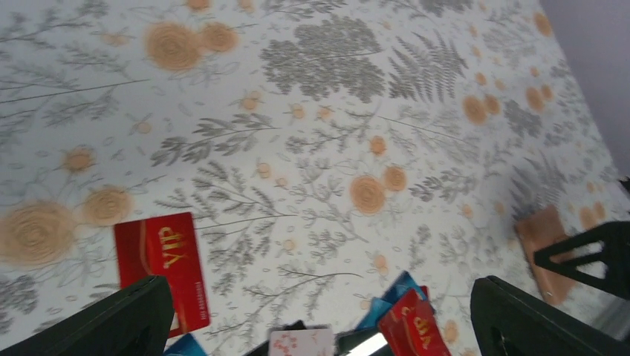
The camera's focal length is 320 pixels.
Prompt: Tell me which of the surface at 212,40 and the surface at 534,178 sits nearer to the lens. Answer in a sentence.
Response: The surface at 212,40 is in front.

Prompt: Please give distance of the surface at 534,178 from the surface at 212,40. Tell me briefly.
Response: About 44 cm, straight-line.

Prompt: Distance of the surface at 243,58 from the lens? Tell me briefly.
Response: Approximately 30 cm.

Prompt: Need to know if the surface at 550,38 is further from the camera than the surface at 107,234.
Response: Yes.

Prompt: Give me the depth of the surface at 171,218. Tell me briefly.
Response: Looks like 24 cm.

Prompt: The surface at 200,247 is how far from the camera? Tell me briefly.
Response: Approximately 24 cm.

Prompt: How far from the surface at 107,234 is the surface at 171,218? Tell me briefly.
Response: Looks like 4 cm.

